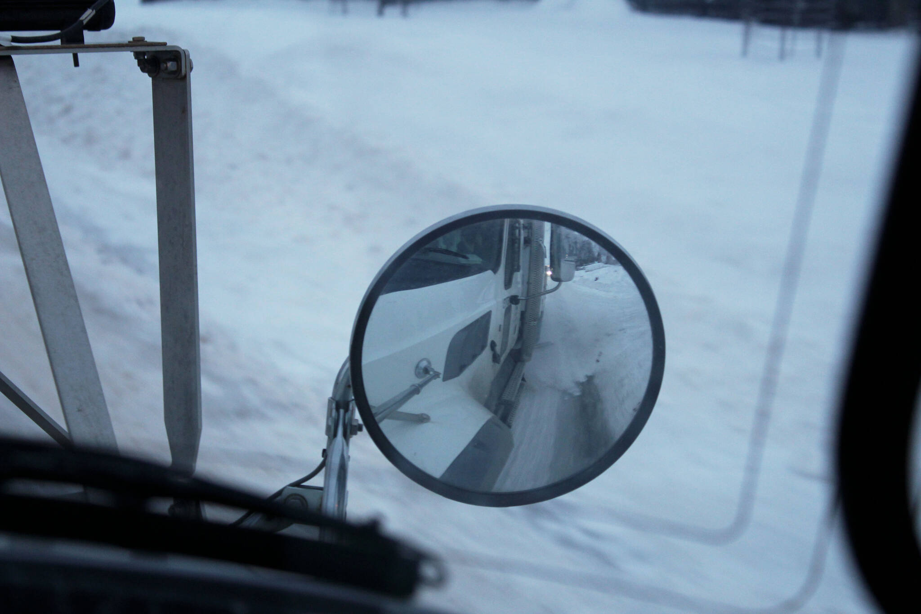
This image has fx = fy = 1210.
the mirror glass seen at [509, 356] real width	0.199 m
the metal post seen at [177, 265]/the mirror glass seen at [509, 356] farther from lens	The metal post
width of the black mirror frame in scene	0.206 m
